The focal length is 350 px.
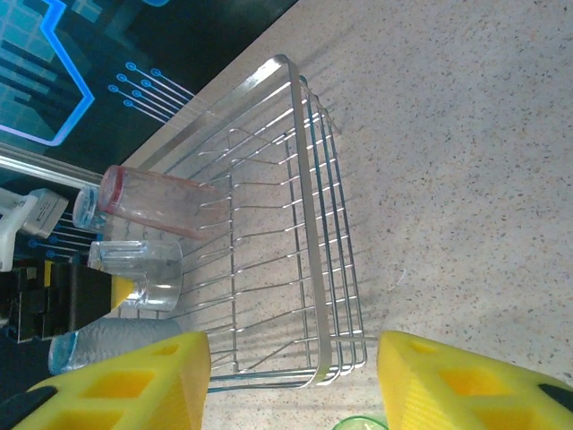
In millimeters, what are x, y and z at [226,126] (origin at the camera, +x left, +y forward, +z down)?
(104, 588, -154)

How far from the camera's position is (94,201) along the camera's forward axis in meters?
0.47

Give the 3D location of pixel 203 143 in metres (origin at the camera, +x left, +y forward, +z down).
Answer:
(0.151, 0.631, -0.135)

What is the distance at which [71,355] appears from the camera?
390mm

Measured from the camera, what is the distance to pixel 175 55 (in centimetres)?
62.3

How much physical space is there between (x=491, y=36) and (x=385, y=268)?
23.7 centimetres

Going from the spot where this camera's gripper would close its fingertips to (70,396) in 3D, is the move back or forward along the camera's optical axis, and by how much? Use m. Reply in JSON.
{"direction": "back", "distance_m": 0.032}

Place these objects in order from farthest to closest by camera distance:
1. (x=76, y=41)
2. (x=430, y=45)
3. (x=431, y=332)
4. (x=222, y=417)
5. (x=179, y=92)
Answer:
(x=179, y=92) > (x=76, y=41) > (x=222, y=417) > (x=430, y=45) > (x=431, y=332)

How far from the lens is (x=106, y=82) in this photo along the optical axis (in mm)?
666

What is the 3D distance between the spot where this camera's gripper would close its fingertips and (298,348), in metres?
0.31

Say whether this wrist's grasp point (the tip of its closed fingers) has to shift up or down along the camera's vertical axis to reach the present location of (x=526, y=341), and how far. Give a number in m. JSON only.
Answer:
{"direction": "down", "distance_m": 0.054}

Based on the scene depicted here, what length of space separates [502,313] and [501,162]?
0.403 feet

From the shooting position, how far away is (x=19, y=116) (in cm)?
72.5

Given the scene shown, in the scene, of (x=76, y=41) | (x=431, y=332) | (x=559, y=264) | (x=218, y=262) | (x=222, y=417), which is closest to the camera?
(x=559, y=264)

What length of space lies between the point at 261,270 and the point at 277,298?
0.153 ft

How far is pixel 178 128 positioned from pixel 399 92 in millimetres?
492

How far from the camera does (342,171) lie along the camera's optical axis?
0.40 metres

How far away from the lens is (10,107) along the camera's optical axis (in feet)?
2.31

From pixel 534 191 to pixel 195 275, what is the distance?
449 mm

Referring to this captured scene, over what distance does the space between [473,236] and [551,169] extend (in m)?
0.07

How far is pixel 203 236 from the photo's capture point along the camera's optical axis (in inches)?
20.33

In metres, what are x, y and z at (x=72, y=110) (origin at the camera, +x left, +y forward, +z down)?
(0.448, 0.721, -0.224)

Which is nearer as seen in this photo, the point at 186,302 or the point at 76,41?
the point at 186,302

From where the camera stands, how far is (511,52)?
305mm

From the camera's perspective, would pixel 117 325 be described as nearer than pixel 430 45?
No

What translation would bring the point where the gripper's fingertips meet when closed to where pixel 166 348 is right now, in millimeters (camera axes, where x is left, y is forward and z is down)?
(30, -12, -5)

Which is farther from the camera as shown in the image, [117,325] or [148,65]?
[148,65]
